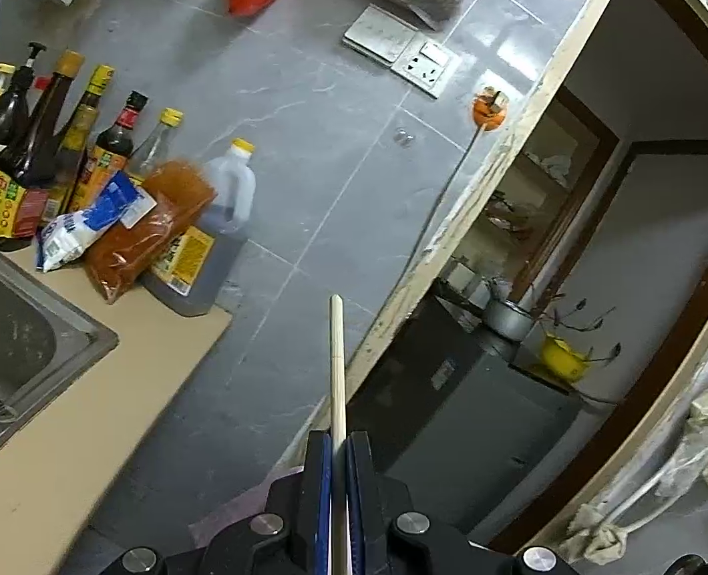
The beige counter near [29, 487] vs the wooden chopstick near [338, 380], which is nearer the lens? The wooden chopstick.
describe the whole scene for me It's a tilted view of a kitchen with grey tiled walls, where a beige counter with a metal sink holds a group of bottles and bags on the left. A gripper at the bottom is holding a thin wooden stick upright. On the right, a doorway opens to a dark grey appliance with a metal pot and a yellow container on top.
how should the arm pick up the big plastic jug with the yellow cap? Grip it firmly by its handle and keep it upright so the liquid inside doesn't slosh or spill.
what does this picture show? A gripper holding a slim wooden stick in a kitchen, with condiment bottles on a counter to the left and a doorway to the right.
